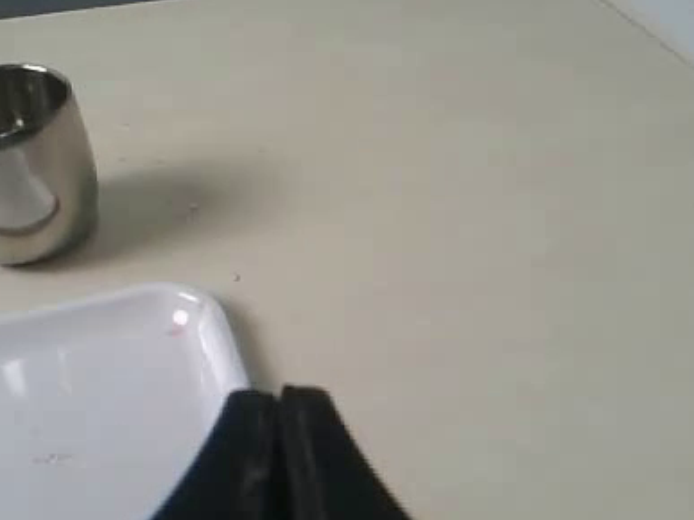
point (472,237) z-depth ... 42 centimeters.
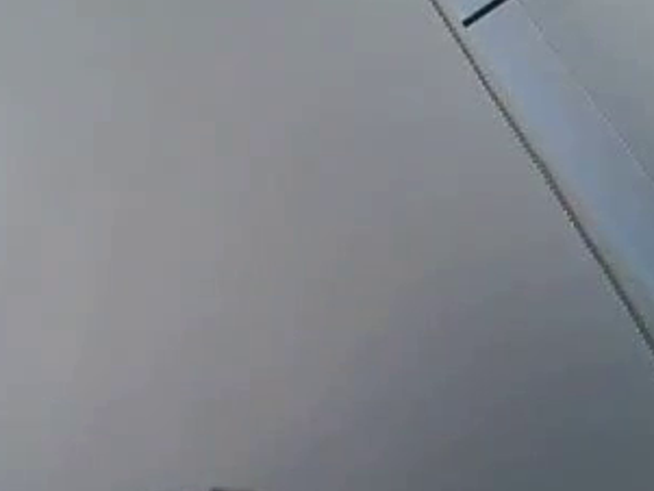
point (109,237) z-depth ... 72 centimeters.
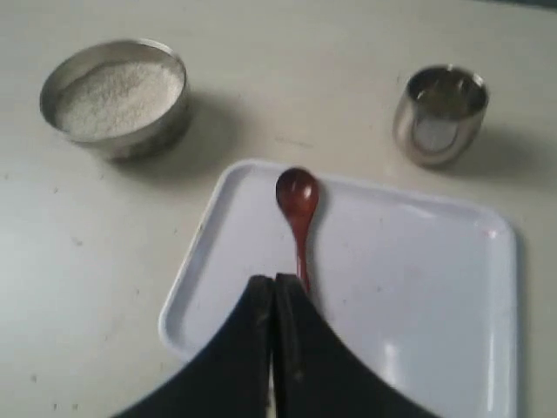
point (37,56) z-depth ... 54 centimeters.
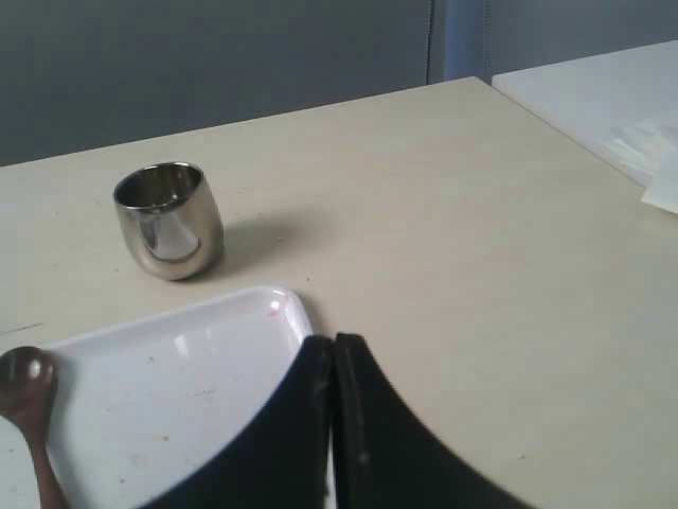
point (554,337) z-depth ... 33 centimeters.
